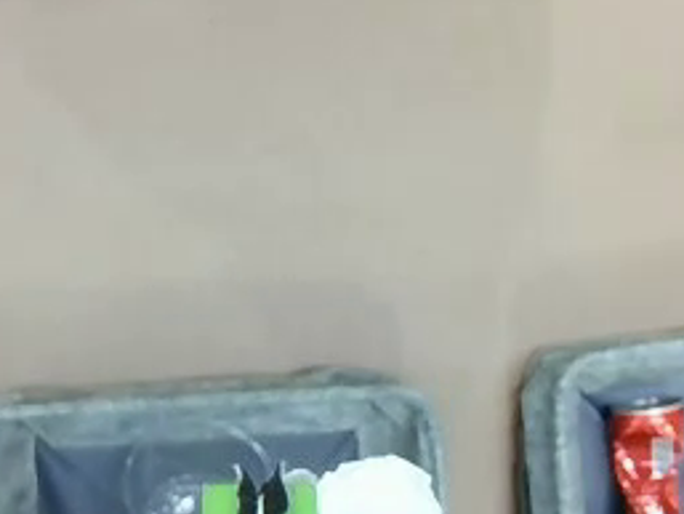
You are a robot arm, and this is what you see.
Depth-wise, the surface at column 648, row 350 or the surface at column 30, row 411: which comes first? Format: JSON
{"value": "surface at column 30, row 411"}
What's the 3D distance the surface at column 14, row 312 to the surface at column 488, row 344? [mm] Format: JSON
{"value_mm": 312}
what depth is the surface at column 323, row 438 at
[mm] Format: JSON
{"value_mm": 608}
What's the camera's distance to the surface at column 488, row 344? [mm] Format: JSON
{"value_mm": 642}
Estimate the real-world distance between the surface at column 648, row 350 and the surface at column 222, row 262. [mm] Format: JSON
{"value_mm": 277}
